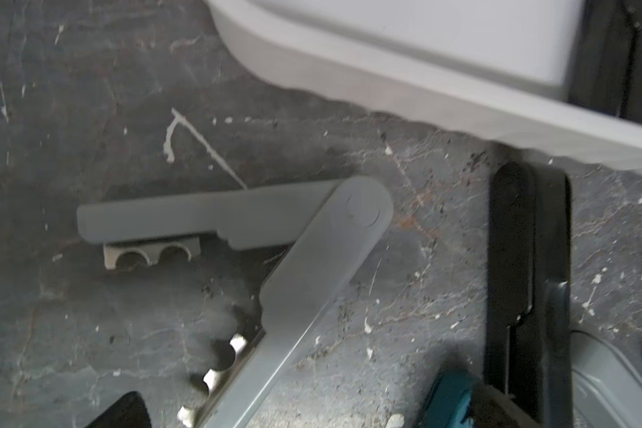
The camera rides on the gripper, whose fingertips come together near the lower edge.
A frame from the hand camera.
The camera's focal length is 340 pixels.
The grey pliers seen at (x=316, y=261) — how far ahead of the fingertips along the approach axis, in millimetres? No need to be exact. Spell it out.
sixty-nine millimetres

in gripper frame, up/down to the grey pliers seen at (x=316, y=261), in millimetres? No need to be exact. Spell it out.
five millimetres up

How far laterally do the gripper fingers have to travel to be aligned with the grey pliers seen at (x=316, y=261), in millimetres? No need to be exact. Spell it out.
two millimetres right

